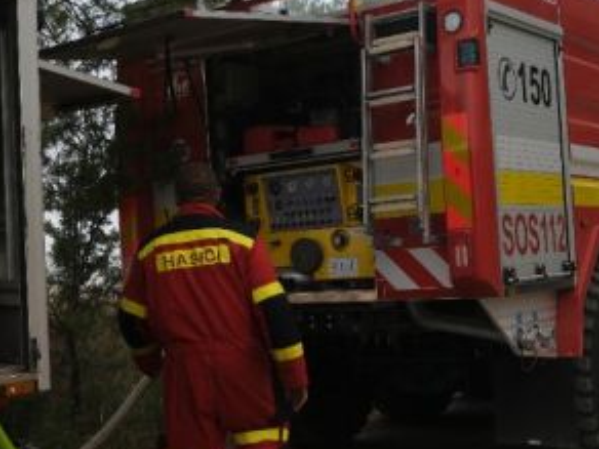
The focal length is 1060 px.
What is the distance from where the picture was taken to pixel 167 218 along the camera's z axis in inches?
240

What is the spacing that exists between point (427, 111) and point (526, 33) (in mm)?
760

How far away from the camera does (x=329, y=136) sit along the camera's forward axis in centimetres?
584

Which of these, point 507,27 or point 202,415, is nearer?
point 202,415

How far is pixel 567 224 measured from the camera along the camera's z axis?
5989mm

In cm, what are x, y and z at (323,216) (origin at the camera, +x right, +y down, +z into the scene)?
(12, -4, 588)

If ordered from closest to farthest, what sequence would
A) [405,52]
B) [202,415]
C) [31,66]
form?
1. [31,66]
2. [202,415]
3. [405,52]

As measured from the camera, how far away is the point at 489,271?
5142mm

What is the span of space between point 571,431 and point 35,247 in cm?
384

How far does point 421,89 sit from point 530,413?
6.89 feet

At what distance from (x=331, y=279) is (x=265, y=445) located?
168cm

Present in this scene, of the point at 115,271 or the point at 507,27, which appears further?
the point at 115,271

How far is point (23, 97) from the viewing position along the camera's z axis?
3274 millimetres

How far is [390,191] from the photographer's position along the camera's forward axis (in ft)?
18.0

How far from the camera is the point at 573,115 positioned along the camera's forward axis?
6227mm

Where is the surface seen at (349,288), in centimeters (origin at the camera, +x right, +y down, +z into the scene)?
(26, 34, 576)

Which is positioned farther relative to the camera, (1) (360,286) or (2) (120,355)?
(2) (120,355)

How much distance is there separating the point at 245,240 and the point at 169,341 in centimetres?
52

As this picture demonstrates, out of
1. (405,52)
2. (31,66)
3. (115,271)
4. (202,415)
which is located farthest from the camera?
(115,271)

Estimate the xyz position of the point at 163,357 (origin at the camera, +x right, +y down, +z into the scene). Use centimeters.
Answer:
(-59, 57, 451)

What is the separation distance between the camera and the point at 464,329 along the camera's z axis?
5.52 metres

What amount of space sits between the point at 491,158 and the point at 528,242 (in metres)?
0.57

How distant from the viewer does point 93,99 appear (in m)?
4.83
